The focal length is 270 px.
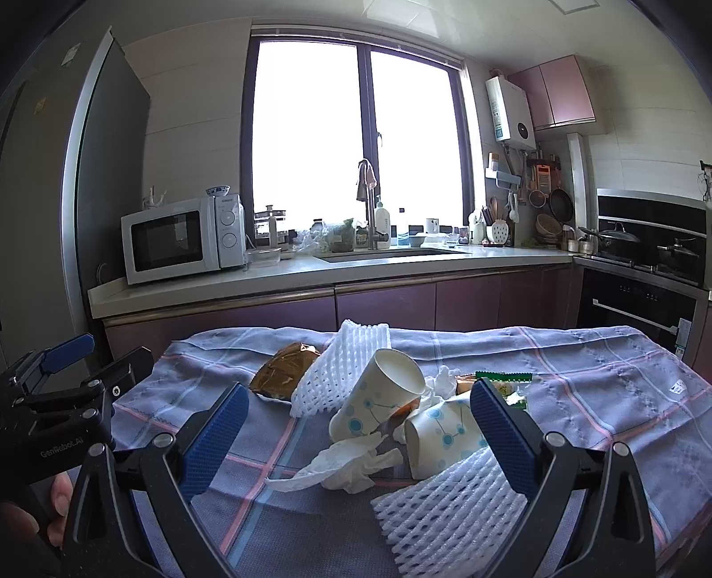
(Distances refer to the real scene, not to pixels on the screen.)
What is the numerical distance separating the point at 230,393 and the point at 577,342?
0.498 metres

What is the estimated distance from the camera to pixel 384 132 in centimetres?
136.6

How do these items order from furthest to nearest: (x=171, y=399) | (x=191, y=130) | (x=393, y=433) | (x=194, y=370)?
(x=191, y=130)
(x=194, y=370)
(x=171, y=399)
(x=393, y=433)

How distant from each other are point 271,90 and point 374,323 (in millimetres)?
1362

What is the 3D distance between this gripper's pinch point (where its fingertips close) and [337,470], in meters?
0.080

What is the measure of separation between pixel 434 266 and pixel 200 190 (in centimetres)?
106.4

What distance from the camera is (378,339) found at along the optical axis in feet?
0.790

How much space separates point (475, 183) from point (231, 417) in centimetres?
193.5

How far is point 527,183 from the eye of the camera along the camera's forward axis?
1.589 meters

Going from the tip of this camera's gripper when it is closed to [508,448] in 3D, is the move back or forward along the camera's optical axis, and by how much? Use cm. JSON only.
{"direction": "back", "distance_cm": 5.8}

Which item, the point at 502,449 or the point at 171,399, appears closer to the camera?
the point at 502,449

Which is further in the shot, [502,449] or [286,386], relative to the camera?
[286,386]

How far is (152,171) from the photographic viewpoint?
89.1 centimetres

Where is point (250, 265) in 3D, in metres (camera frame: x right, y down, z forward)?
(-0.377, -0.151, 0.899)

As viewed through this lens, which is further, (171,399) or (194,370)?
(194,370)

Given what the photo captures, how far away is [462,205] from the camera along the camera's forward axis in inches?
65.66

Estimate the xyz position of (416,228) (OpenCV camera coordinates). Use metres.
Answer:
(0.314, -0.428, 1.408)

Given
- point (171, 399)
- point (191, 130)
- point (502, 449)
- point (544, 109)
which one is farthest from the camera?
point (544, 109)

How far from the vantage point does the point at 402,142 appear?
1.419 m

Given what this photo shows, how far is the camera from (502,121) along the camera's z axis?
1335 millimetres

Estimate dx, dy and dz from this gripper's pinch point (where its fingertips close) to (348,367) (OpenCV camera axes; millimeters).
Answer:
(-10, 16, 107)

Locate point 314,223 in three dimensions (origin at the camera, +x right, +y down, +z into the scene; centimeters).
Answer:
(-20.5, -40.2, 124.9)

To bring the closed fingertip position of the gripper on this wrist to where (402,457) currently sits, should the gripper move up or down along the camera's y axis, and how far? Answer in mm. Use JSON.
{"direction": "down", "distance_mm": 83}

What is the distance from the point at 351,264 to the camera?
0.789 meters

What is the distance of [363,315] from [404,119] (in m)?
1.349

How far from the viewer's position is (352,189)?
1384mm

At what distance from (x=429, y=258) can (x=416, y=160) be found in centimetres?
94.6
